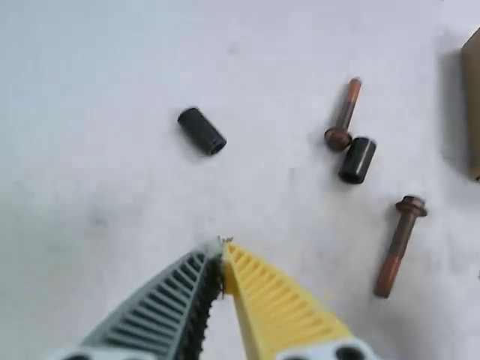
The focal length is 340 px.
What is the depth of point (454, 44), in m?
0.329
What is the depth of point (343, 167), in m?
0.242
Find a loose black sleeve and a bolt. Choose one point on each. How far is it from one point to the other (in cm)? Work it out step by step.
Loose black sleeve: at (201, 130), depth ≈ 23.0 cm
Bolt: at (344, 115), depth ≈ 25.8 cm
Gap across the image ≈ 10.7 cm
Depth gap = 25.8 - 23.0 = 2.8 cm
Distance = √(gap across the image² + depth gap²) = √(10.7² + 2.8²) = 11.1 cm
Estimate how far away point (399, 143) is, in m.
0.270
